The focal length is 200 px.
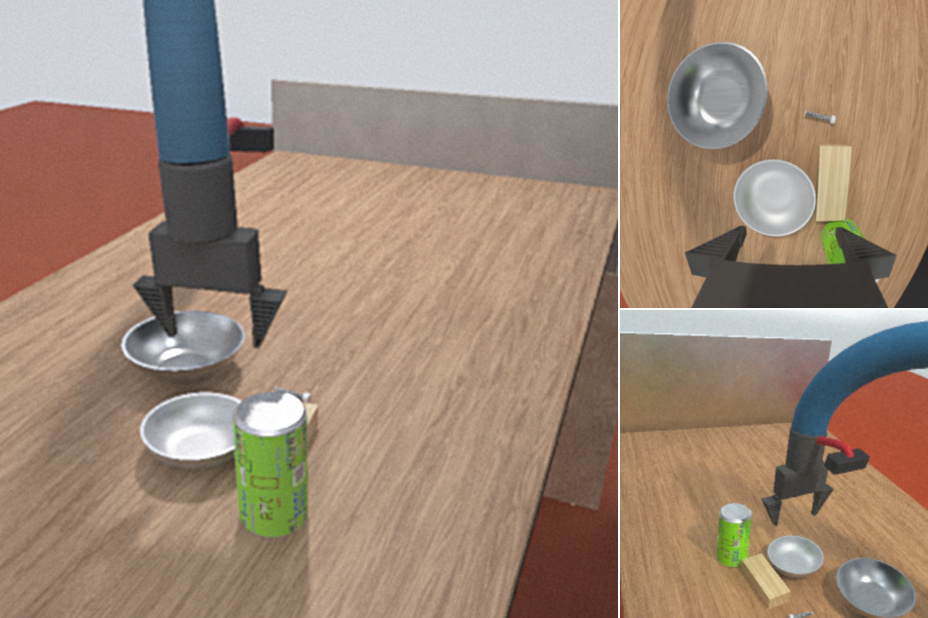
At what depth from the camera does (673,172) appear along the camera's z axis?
32.1 cm

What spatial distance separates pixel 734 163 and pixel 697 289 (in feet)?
1.049

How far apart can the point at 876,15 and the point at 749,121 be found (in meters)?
0.291

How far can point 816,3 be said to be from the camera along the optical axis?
0.261 m

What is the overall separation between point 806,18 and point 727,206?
0.339 metres

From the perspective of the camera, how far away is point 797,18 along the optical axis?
0.882 feet

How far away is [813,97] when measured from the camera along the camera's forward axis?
28.6 cm

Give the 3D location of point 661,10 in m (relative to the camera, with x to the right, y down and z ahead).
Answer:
(-0.236, -0.286, 0.281)

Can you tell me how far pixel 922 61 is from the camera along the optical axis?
258 mm

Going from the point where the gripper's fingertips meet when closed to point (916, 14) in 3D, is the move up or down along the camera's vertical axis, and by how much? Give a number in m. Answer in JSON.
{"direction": "up", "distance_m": 0.349}

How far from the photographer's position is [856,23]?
261mm

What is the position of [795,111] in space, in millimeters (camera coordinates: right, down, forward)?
(32, -64, 291)

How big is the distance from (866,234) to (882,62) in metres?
0.305

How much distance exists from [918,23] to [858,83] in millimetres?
199

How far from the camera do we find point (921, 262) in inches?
17.93

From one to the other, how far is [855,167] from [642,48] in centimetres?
45.7

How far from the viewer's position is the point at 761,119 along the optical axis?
29.7cm

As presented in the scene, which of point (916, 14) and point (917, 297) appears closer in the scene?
point (916, 14)

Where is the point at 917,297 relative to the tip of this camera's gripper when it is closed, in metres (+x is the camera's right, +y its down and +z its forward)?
(0.444, 0.410, 0.225)

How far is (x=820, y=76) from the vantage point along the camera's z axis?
280mm

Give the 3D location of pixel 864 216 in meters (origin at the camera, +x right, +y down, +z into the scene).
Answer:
(0.154, 0.108, 0.306)
